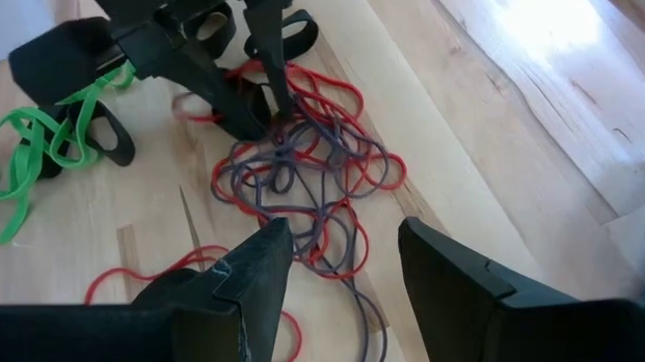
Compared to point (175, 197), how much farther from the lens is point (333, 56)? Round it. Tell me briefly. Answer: The camera's distance to point (333, 56) is greater than its distance to point (175, 197) by 0.03m.
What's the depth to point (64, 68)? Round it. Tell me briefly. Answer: The camera is separated from point (64, 68) by 0.16m.
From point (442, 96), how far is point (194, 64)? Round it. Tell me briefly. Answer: The 3D distance between point (442, 96) and point (194, 64) comes to 0.16m.
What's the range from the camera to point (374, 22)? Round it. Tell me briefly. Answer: The distance from the camera to point (374, 22) is 0.25m.
